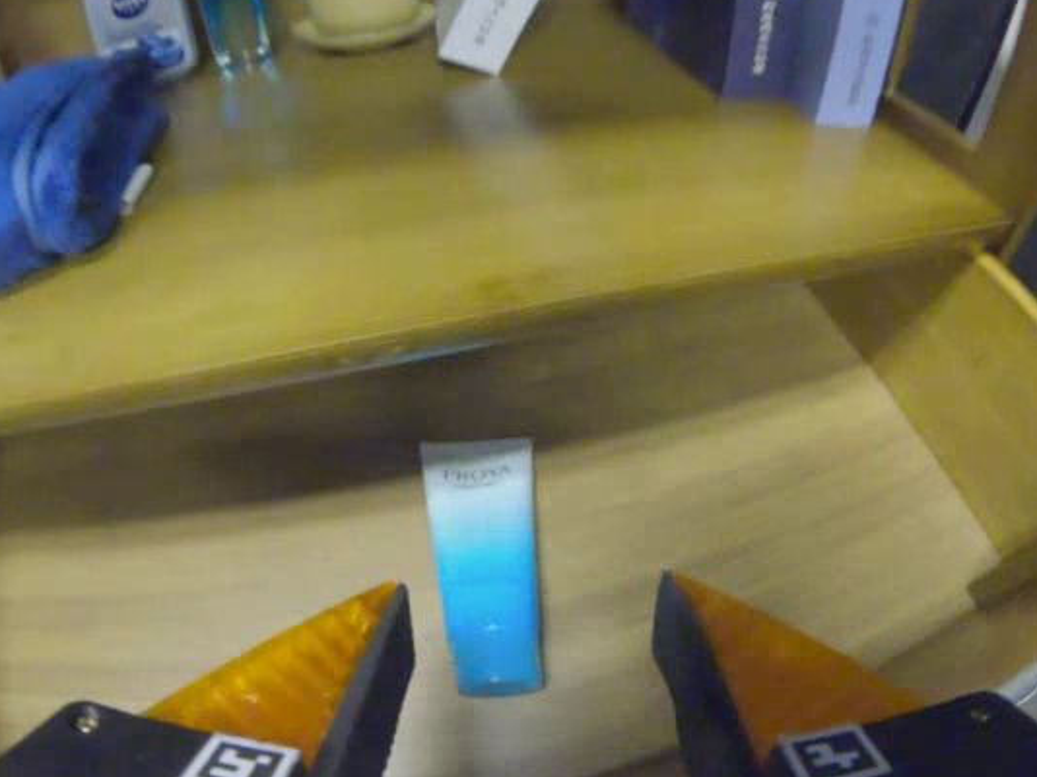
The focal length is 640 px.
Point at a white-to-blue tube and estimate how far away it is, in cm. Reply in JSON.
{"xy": [482, 492], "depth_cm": 24.7}
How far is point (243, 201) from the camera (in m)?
0.21
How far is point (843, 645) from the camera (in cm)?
21.2
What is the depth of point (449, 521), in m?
0.24
